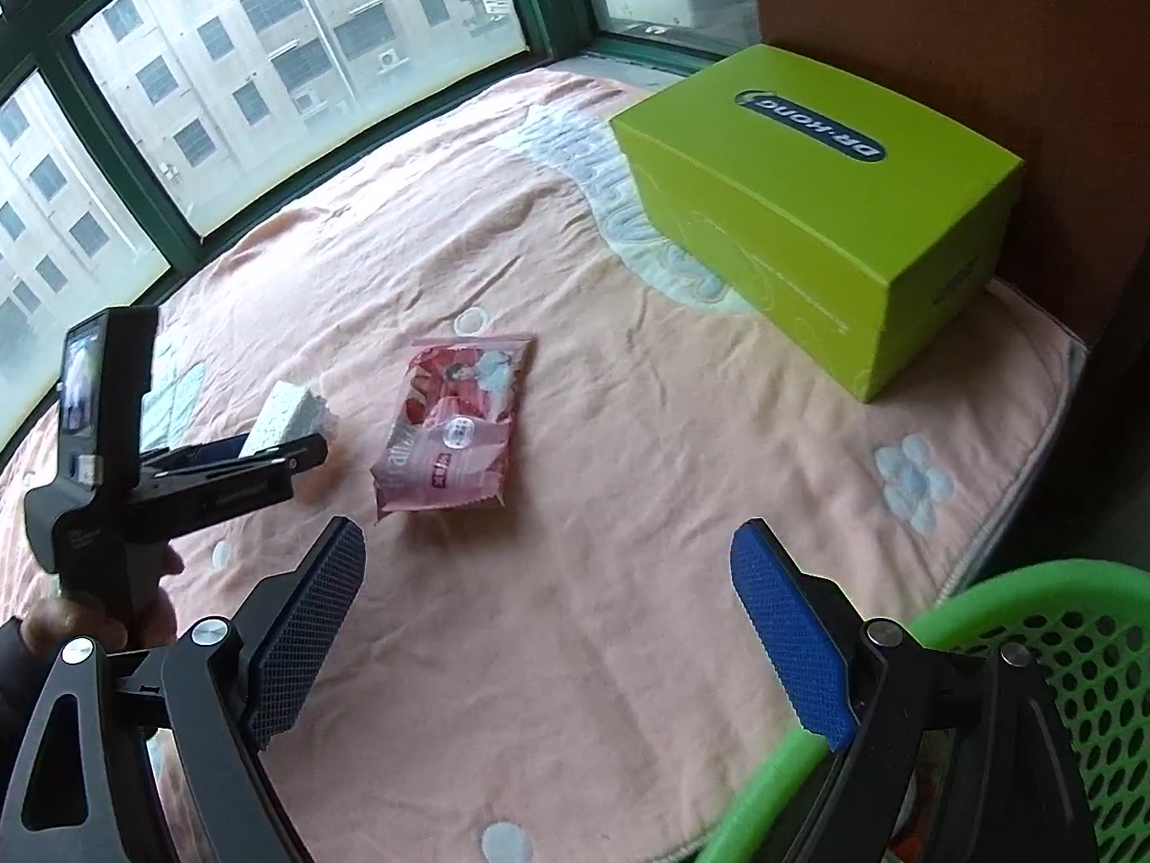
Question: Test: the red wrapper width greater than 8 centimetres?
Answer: no

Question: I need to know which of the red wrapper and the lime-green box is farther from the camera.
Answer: the red wrapper

